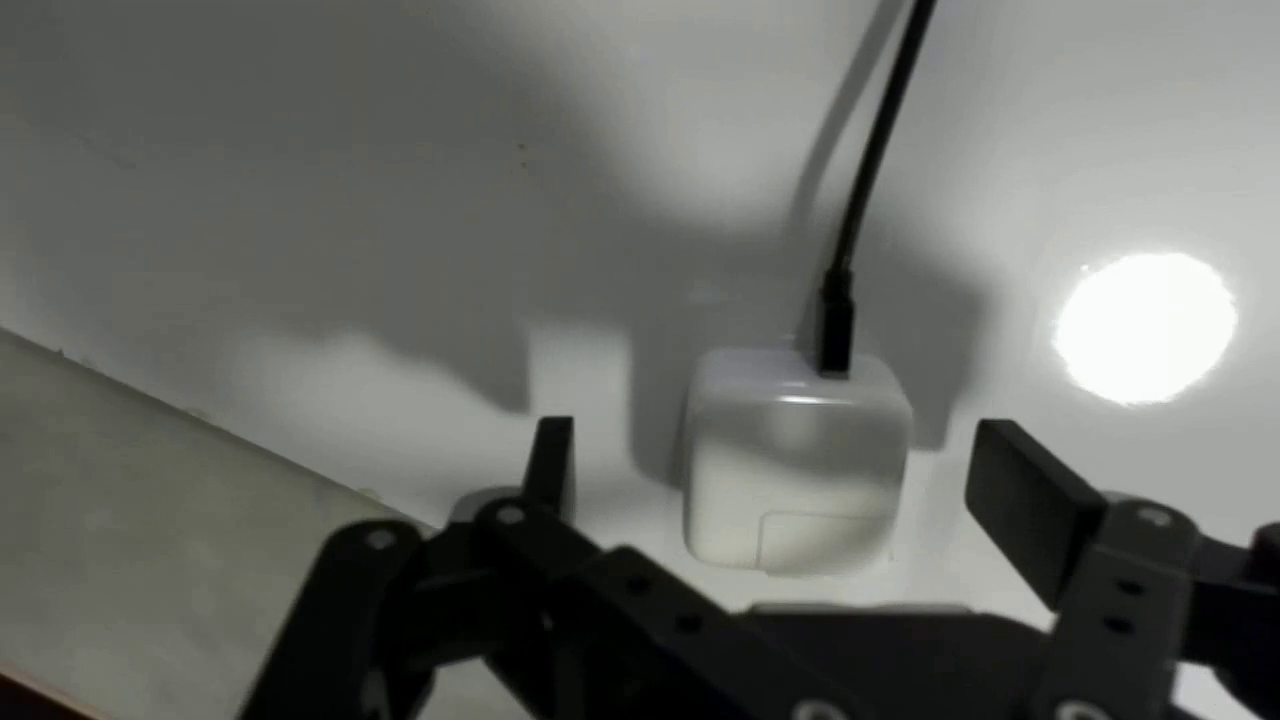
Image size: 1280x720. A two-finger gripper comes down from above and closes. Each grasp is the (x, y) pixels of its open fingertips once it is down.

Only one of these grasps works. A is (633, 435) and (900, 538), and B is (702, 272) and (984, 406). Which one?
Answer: A

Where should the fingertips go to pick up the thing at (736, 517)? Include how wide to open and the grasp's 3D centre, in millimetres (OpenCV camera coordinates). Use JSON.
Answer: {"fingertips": [[642, 391], [947, 414]], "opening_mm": 70, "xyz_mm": [35, 9, 171]}

